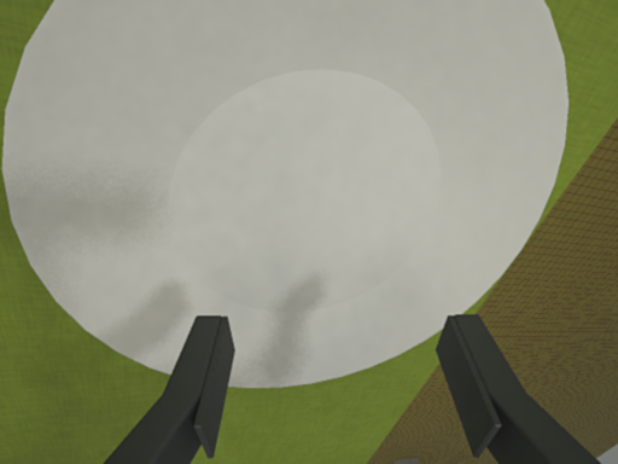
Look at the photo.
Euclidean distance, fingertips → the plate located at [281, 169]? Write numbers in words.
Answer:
eighty-five millimetres
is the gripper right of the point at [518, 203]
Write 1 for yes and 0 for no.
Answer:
0
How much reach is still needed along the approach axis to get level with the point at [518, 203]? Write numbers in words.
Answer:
eighty-seven millimetres
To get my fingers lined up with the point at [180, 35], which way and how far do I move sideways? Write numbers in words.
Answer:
left by fifty-six millimetres
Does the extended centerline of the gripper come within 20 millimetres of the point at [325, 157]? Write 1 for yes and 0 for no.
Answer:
0
